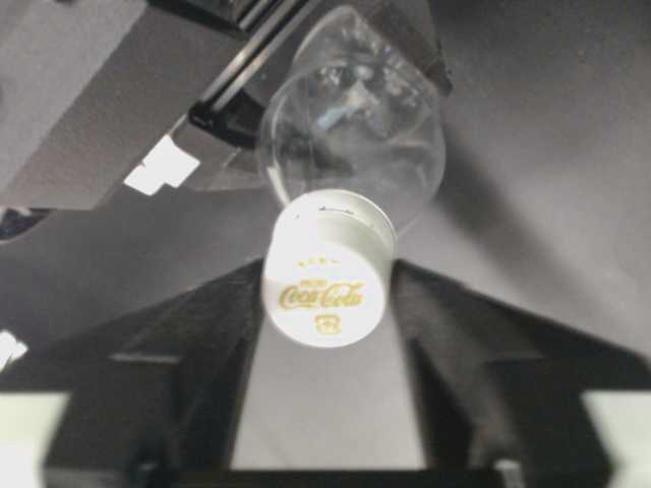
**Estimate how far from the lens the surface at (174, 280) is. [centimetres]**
39.8

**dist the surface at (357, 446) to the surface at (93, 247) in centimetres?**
21.8

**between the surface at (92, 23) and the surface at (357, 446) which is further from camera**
surface at (357, 446)

